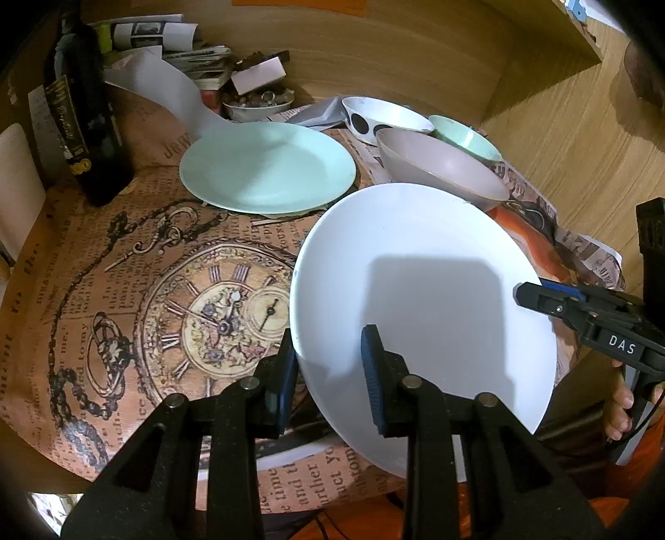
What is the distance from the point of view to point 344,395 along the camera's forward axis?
10.3 centimetres

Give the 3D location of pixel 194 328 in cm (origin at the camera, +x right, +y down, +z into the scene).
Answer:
(-8.4, 3.6, 13.7)

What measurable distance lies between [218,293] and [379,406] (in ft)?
0.412

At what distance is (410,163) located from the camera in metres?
0.195

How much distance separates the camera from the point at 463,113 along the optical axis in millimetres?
418

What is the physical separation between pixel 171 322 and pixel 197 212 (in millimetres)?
103

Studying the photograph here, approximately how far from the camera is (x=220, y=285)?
0.159 metres

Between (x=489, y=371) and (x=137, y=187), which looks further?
(x=137, y=187)

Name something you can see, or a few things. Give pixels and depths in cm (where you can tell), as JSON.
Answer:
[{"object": "large white plate", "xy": [420, 315], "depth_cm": 15.3}, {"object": "dark wine bottle", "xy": [87, 121]}, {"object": "mint plate", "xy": [266, 165], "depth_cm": 25.5}, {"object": "white spotted bowl", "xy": [382, 118]}]

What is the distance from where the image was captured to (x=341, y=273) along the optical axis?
145mm

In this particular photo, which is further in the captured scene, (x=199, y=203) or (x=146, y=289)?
(x=199, y=203)

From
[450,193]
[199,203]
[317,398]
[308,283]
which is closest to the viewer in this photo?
[317,398]

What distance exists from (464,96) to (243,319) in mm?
557

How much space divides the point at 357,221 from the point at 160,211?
6.81 inches

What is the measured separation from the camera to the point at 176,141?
0.716 feet

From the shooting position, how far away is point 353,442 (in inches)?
3.35

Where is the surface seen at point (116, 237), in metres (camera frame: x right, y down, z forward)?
(-0.190, -0.028, 0.166)

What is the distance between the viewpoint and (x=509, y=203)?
340 mm
